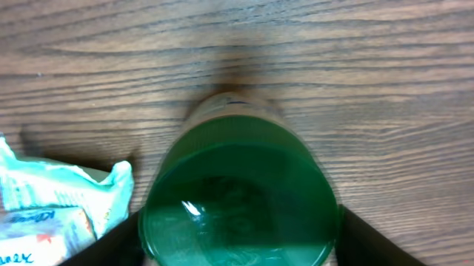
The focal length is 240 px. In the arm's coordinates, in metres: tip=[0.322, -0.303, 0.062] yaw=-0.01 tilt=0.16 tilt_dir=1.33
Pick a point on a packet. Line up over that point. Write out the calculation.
Packet: pixel (41, 183)
Going straight down, the gripper lands at: (235, 218)
Error right in the picture ≈ -0.108 m
Error up in the picture ≈ -0.007 m, ignoring height (the point only appears above the landing spot because of the viewpoint)
Picture right, in the arm's axes = (cos(yaw), sin(yaw)) = (cos(-0.01), sin(-0.01)) = (1.000, -0.010)
Picture up, in the arm's axes = (-sin(yaw), cos(yaw)) = (0.010, 1.000)
Move = error right · picture right + error up · picture up = -0.108 · (1.000, -0.010) + (-0.007) · (0.010, 1.000) = (-0.108, -0.006) m
Target = tip + move = (0.322, -0.303) + (-0.108, -0.006) = (0.214, -0.309) m
Length of the move = √((-0.108)² + (-0.006)²) = 0.108 m
Lined up to begin with (within 0.02 m)? 0.108 ≥ 0.02, so no
